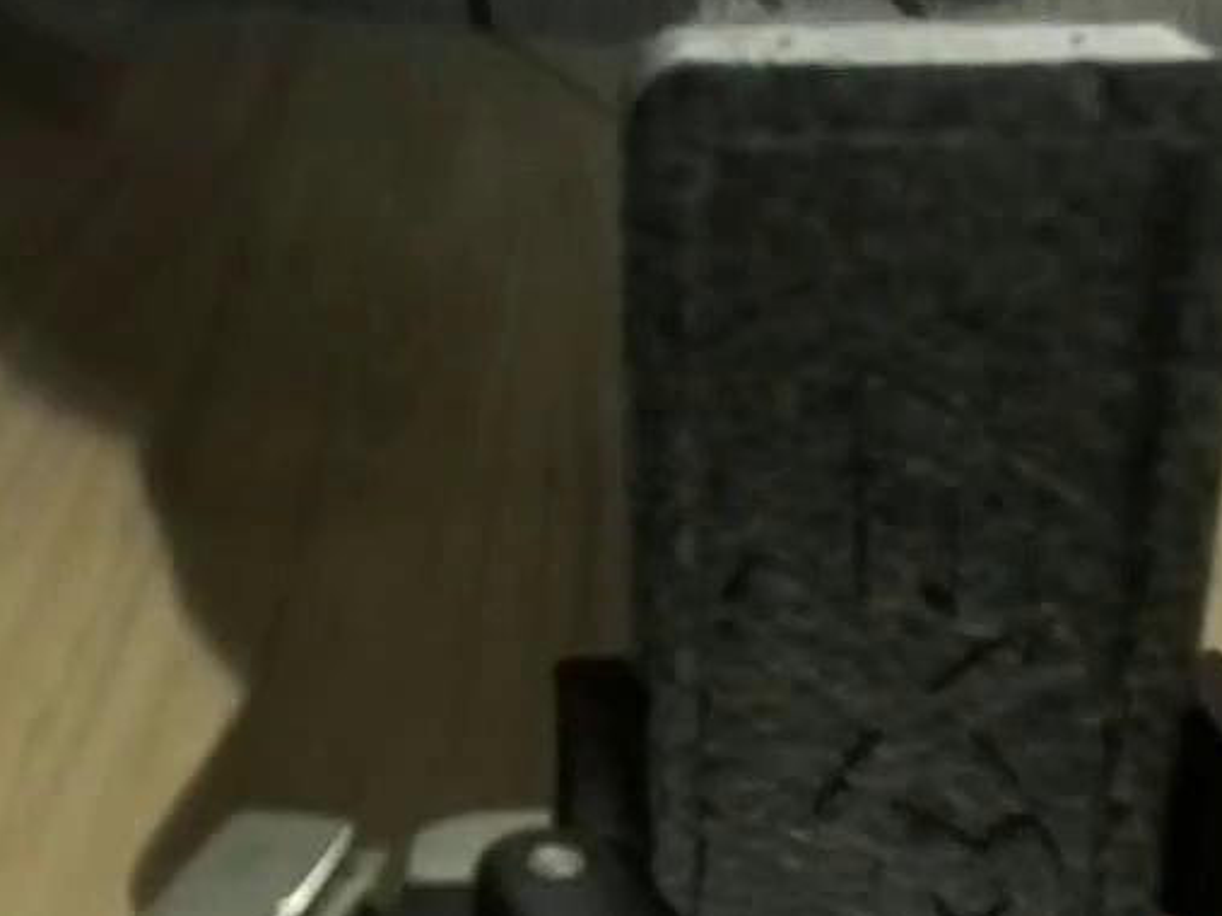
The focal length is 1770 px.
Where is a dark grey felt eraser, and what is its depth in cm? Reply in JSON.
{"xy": [946, 319], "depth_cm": 14.6}
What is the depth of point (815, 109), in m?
0.139
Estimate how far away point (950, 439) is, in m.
0.149
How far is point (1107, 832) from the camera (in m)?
0.155
